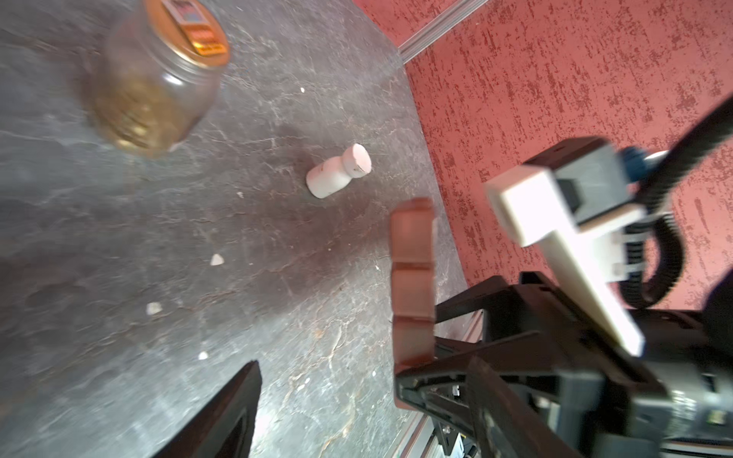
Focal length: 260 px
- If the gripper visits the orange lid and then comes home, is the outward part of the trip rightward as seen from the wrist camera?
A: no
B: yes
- A: no
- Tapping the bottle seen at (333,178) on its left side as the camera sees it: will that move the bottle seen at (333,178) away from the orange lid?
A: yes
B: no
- A: yes
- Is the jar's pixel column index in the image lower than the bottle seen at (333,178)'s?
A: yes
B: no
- A: yes
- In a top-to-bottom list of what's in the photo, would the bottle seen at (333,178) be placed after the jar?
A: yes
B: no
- A: yes
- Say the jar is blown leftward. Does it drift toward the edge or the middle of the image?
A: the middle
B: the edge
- B: the edge
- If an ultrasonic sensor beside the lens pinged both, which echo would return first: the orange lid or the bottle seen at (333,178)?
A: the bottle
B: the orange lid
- B: the orange lid
